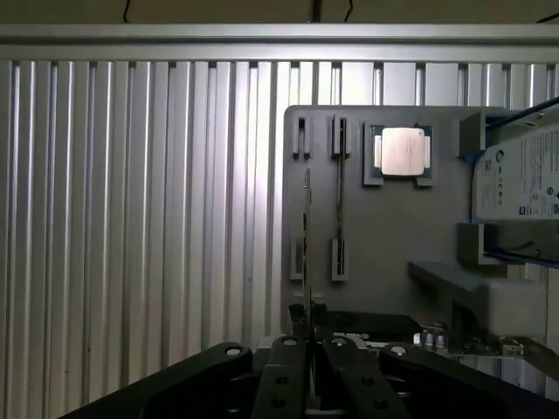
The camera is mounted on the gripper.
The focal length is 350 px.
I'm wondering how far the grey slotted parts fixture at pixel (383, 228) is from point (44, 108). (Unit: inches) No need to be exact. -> The Euclidean distance from point (44, 108) to the grey slotted parts fixture at pixel (383, 228) measures 14 inches.
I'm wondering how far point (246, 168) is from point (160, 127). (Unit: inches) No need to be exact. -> The Euclidean distance from point (160, 127) to point (246, 168) measures 4 inches.
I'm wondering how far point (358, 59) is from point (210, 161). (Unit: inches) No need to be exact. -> The Euclidean distance from point (210, 161) to point (358, 59) measures 7 inches.
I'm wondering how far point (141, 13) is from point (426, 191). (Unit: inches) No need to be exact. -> The Euclidean distance from point (426, 191) to point (141, 13) measures 50 inches.
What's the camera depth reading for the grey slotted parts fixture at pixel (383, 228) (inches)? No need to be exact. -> From the lens, the grey slotted parts fixture at pixel (383, 228) is about 12 inches away.
